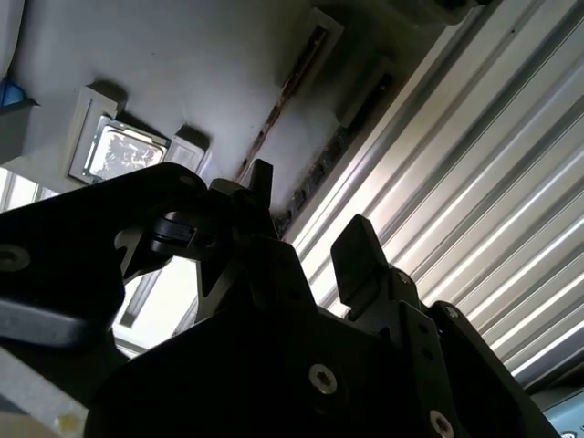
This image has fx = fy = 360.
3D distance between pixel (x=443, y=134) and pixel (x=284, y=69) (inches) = 3.7
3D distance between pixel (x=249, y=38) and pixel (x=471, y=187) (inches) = 6.0
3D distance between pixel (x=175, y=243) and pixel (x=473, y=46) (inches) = 6.8
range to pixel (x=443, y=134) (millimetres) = 201
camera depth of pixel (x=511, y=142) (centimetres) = 20.4
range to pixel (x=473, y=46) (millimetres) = 180
